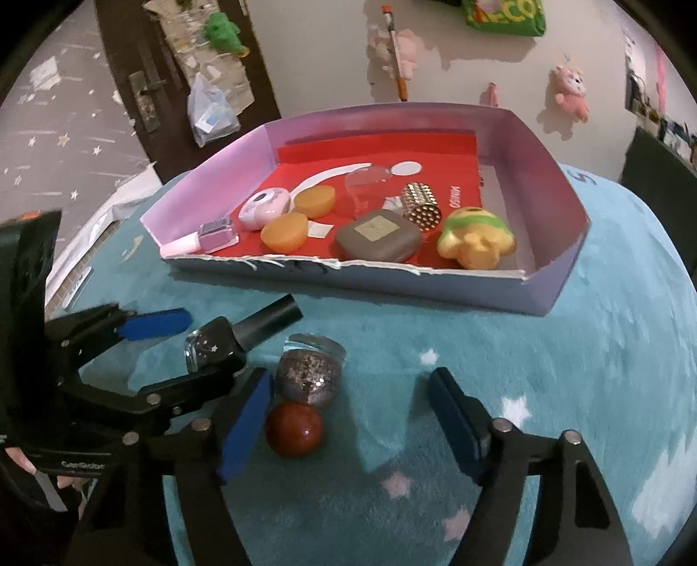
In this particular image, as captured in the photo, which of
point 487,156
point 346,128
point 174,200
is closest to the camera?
point 174,200

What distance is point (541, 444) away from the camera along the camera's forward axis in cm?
6.0

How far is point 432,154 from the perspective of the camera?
25.4cm

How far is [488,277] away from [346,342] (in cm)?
8.0

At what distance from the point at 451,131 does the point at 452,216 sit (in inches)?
6.76

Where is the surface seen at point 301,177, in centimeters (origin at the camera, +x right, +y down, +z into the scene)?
(-5.6, -14.6, 28.7)

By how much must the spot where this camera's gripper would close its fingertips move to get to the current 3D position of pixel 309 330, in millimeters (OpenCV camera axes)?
(-24, -20, 24)

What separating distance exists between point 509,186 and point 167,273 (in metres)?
0.356

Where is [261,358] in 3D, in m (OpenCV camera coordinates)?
(-0.051, 0.032, 0.148)

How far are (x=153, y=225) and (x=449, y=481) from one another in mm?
290

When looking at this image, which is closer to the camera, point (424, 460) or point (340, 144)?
point (424, 460)

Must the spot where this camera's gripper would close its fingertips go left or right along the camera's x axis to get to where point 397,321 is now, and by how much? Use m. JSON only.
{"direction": "right", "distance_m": 0.026}

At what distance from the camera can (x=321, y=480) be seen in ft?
0.329

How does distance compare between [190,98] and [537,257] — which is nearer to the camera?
[537,257]

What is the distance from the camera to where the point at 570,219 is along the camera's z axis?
0.090m

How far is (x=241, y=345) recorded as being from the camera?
13.9cm

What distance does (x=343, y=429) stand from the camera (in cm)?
11.4

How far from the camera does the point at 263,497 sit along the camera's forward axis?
97 mm

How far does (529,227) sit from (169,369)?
283mm

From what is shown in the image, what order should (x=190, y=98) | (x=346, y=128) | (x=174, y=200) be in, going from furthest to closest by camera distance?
(x=190, y=98) → (x=346, y=128) → (x=174, y=200)

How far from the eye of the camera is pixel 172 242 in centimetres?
20.2

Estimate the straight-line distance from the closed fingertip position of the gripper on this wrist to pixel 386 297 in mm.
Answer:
52

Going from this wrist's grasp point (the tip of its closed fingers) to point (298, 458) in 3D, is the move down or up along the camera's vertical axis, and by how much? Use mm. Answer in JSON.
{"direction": "down", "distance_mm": 37}

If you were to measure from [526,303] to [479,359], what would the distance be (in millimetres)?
39

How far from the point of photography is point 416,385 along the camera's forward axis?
0.121 metres

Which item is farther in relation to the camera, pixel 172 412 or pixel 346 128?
pixel 346 128

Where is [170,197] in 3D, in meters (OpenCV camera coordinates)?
(-0.176, -0.103, 0.205)
